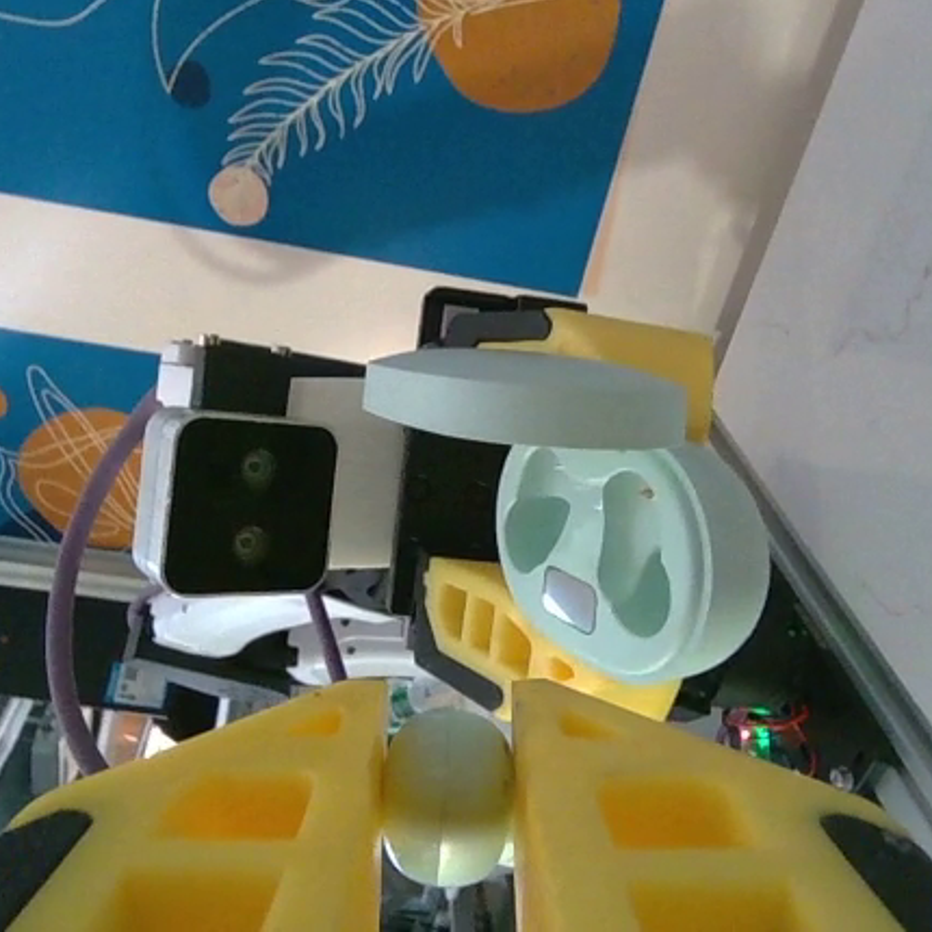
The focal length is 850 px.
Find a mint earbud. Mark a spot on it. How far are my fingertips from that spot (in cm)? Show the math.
Where the fingertips would meet: pixel (452, 716), depth ~ 9.4 cm
Mint earbud: pixel (451, 792), depth ~ 8.4 cm
Ahead = object depth - fingertip depth = 8.4 - 9.4 = -1.0 cm
Right of the fingertips ~ 0.0 cm
Down from the fingertips ~ 0.4 cm
Total distance = sqrt(ahead**2 + right**2 + down**2) = sqrt((-1.0)**2 + 0.0**2 + 0.4**2) = 1.1 cm
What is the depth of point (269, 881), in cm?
5.7
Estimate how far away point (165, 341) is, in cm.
77.3
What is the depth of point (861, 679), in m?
0.502
